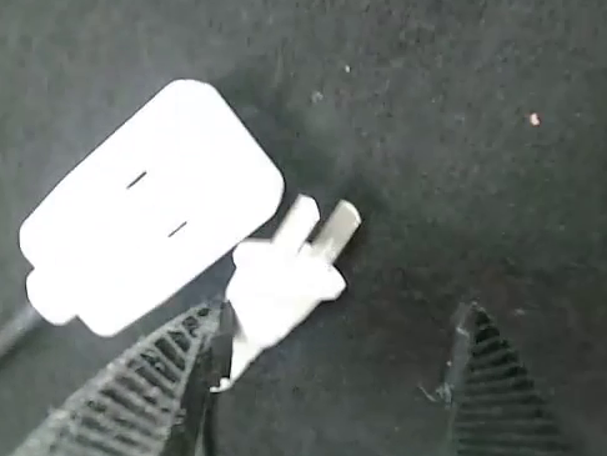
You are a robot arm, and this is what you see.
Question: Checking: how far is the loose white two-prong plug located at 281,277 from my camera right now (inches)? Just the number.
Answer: 4.6

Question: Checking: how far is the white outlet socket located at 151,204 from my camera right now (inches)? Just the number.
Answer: 4.4

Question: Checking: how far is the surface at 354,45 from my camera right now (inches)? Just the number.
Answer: 4.7

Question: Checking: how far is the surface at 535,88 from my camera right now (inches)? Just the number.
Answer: 4.7

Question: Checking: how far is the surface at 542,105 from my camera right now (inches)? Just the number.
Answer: 4.7

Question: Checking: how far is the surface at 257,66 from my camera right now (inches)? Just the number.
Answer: 4.8

